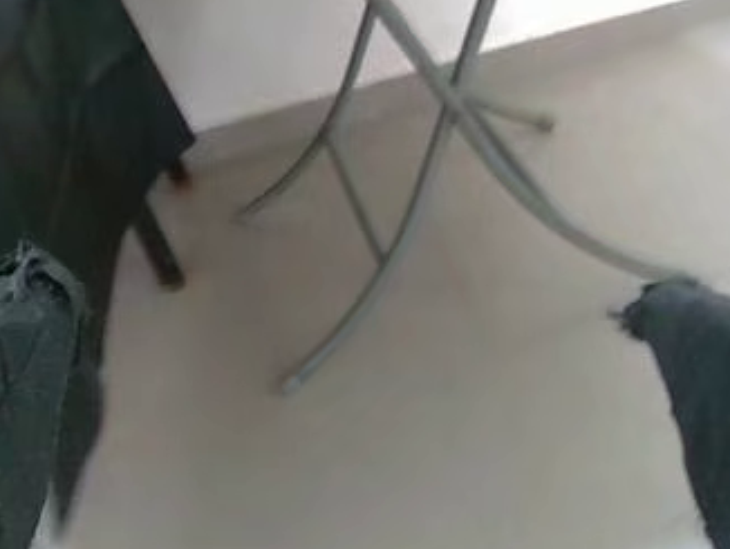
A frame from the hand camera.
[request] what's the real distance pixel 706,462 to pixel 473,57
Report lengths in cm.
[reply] 94.1 centimetres
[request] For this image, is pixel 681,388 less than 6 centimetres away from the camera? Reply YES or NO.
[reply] NO
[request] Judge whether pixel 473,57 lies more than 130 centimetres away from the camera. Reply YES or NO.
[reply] NO
